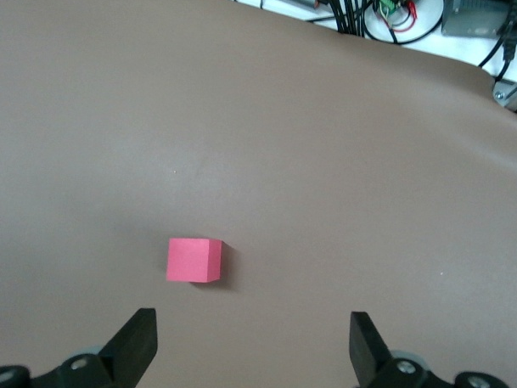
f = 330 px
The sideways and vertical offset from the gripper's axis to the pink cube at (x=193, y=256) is 10 centimetres to the left and 3 centimetres down.
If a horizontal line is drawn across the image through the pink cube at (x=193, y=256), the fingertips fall below it.
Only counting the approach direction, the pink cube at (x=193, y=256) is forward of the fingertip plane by 29 centimetres.
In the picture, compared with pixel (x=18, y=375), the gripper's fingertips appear higher.
